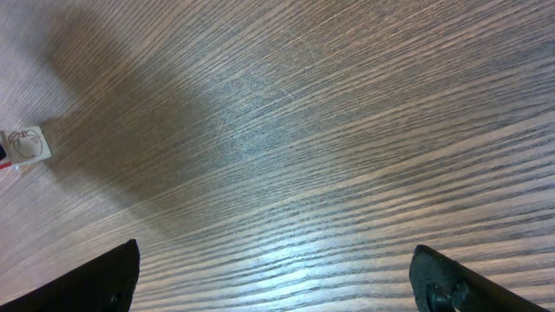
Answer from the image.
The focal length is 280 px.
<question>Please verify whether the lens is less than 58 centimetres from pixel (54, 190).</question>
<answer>yes</answer>
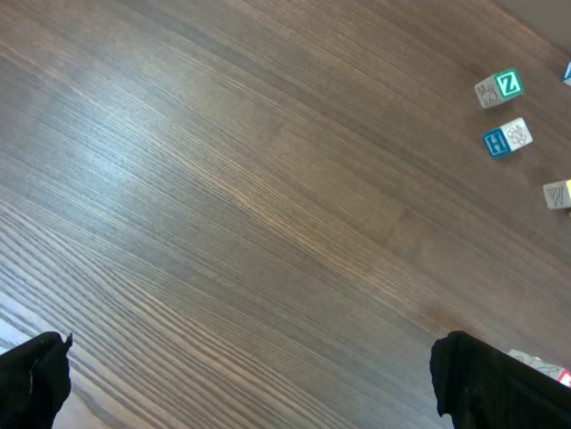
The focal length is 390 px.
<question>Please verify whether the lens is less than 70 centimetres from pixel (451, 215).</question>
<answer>yes</answer>
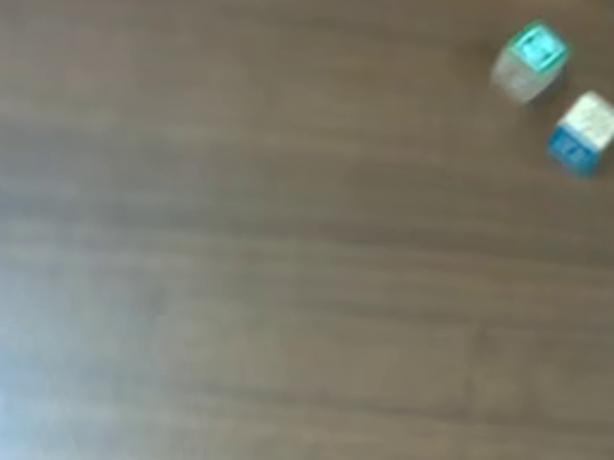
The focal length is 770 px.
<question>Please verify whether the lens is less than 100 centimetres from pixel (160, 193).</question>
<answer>yes</answer>
